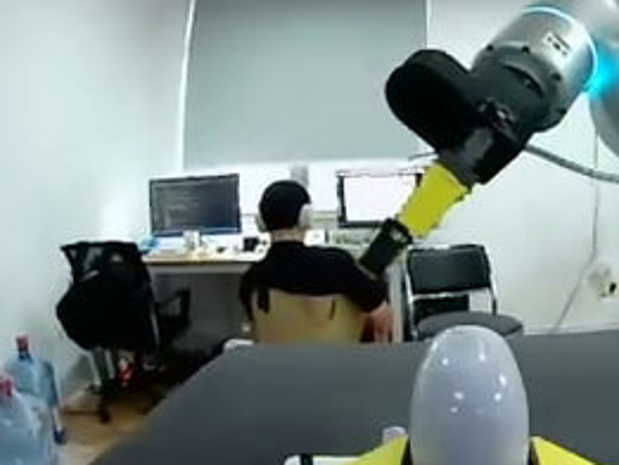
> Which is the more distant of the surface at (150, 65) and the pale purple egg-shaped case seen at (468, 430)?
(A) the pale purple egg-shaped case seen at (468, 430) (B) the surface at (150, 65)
(B)
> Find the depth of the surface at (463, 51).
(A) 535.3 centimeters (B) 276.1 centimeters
(B)
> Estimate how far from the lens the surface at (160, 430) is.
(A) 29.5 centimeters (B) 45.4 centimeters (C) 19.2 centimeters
(B)
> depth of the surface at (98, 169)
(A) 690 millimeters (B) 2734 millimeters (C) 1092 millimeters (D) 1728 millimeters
(B)
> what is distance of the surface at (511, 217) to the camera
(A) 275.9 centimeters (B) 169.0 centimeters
(A)
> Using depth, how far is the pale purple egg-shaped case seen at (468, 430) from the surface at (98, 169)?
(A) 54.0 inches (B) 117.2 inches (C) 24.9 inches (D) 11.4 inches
(B)
